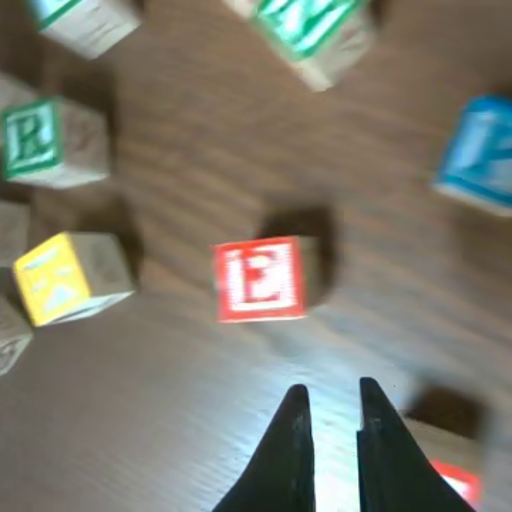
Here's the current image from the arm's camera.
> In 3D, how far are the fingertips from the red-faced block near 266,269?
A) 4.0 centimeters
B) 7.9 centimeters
B) 7.9 centimeters
